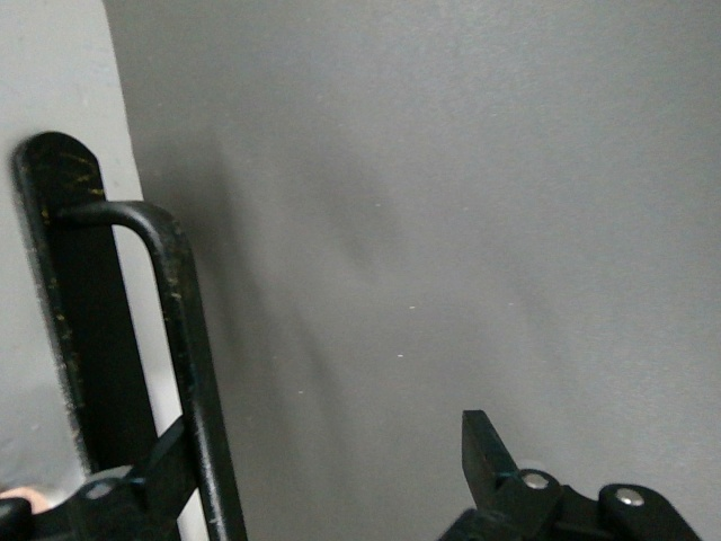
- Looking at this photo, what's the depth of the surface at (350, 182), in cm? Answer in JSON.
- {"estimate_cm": 26.1}
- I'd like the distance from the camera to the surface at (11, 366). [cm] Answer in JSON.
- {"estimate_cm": 13.3}
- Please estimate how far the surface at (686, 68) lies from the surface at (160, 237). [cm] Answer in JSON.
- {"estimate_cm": 26.0}
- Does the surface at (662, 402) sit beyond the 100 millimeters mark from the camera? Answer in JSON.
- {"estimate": true}
